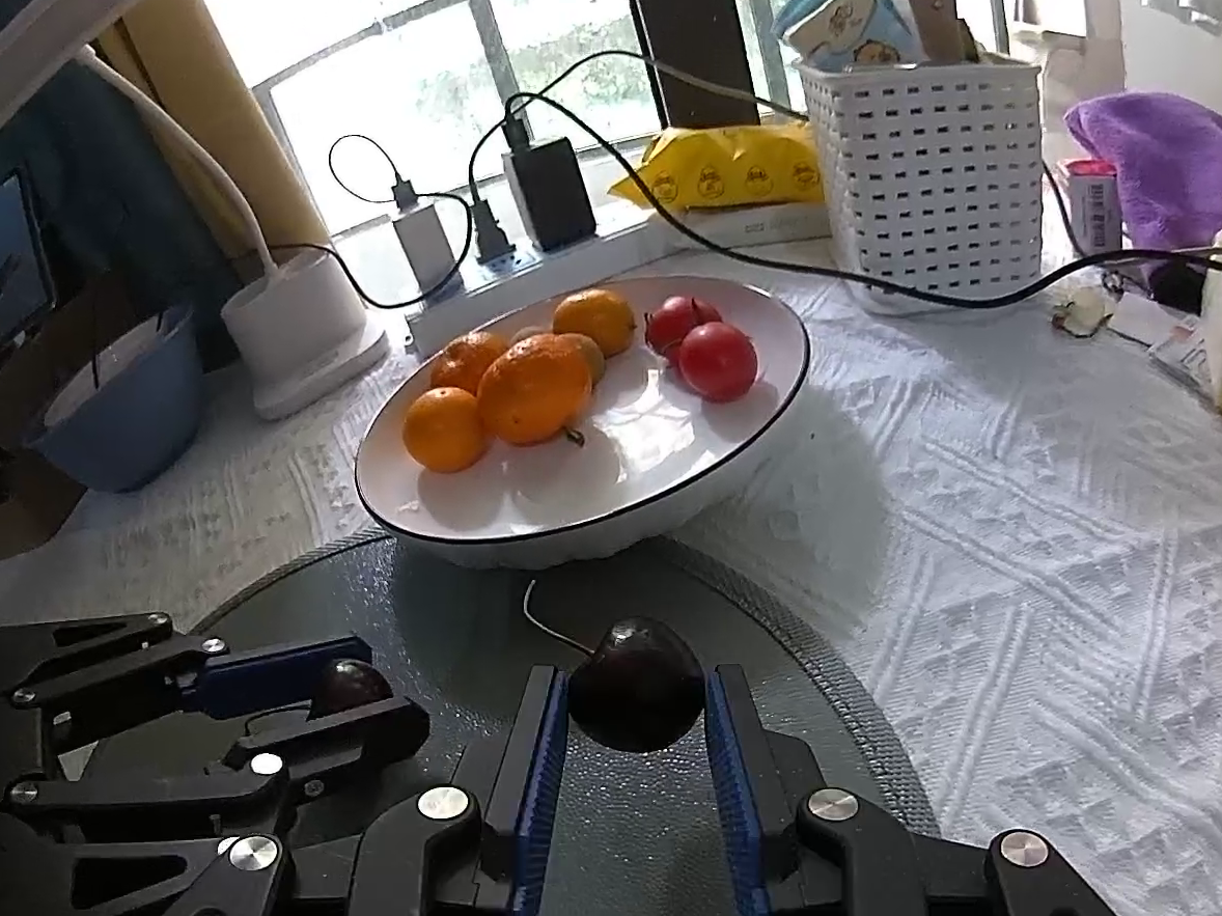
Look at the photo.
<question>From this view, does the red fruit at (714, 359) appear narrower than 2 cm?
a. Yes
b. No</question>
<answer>b</answer>
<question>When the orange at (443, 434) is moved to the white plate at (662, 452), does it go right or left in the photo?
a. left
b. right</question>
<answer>b</answer>
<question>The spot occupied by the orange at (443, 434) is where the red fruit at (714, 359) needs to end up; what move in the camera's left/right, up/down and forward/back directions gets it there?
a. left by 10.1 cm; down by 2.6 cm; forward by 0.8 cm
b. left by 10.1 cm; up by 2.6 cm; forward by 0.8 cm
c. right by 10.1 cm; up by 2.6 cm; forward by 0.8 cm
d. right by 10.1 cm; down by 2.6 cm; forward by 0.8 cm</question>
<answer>a</answer>
